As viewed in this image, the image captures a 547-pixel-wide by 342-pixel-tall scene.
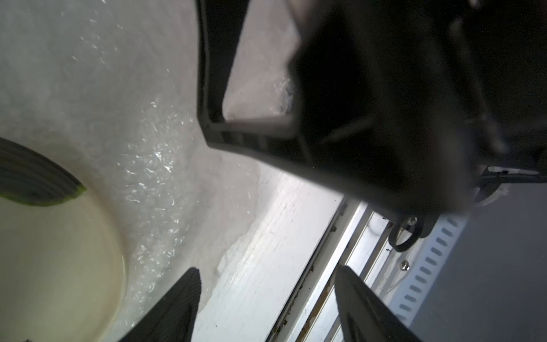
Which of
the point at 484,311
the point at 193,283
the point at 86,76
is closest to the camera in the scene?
the point at 193,283

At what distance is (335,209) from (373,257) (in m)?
0.064

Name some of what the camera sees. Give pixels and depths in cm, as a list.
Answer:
- cream plate (59, 252): 12.8 cm

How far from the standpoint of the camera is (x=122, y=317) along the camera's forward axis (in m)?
0.143

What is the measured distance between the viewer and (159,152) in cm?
13.1

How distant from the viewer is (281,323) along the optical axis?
0.574ft

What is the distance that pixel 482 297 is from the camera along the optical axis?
8.74 inches

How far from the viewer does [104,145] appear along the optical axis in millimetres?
124

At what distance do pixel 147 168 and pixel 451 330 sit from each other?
0.352 metres

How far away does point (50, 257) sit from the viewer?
5.01 inches

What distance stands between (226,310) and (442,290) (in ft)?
0.748

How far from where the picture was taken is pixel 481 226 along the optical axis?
0.667 feet

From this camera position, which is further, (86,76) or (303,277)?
(303,277)

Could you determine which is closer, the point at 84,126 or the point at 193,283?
the point at 193,283

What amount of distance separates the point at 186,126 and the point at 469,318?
0.359 metres

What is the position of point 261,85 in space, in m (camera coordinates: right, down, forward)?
(-0.007, -0.057, 0.138)

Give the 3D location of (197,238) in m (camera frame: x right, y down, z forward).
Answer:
(-0.056, 0.050, 0.146)

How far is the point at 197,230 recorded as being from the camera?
145mm
